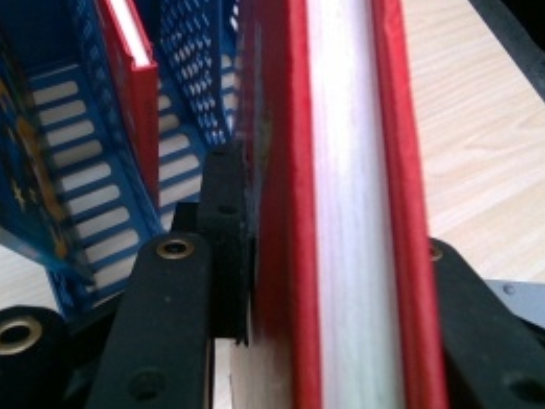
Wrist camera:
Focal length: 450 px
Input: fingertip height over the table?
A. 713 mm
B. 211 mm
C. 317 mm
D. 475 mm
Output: C. 317 mm
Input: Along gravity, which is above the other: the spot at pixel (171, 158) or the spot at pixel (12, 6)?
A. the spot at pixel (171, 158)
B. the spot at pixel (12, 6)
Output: B. the spot at pixel (12, 6)
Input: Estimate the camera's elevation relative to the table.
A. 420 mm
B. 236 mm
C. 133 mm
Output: A. 420 mm
